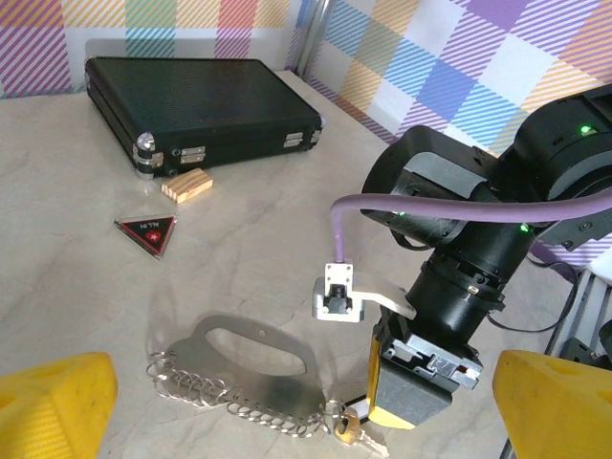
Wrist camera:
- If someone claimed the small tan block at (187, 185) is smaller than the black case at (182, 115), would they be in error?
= no
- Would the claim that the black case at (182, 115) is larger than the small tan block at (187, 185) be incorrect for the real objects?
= no
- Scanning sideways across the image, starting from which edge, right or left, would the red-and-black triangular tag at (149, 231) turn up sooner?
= left
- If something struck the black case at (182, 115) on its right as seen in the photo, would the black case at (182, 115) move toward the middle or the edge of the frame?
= the edge
